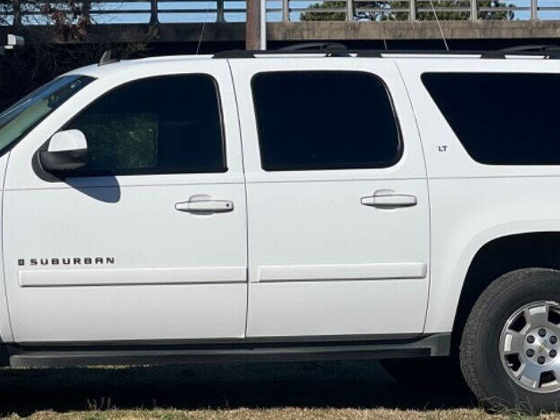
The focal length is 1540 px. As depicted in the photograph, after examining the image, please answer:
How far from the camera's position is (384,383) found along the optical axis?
9.24 m

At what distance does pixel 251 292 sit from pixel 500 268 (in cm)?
140

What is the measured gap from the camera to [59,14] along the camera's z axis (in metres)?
32.9

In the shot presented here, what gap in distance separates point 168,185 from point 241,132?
45cm

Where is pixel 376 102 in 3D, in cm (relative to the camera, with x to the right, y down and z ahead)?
(47, -53, 757)

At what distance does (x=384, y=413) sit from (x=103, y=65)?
7.43 ft

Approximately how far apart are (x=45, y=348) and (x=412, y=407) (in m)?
2.14

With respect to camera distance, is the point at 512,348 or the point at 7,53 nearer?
the point at 512,348

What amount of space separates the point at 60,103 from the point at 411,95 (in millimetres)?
1717

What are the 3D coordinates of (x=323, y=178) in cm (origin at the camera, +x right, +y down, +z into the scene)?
(20, -15, 726)

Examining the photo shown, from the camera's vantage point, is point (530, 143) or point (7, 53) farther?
point (7, 53)

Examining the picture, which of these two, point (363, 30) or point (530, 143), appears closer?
point (530, 143)

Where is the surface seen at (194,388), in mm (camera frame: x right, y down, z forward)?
(-486, 1019, 8769)

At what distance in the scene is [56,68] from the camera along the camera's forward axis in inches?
1321

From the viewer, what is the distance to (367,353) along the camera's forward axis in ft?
24.4

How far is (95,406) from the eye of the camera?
7.77 m

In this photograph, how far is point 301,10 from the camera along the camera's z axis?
3417cm

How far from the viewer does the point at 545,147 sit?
7.69 metres

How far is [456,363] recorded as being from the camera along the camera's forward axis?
8304 millimetres

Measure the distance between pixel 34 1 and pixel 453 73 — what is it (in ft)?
87.8

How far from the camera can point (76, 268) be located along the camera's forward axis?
6.93m
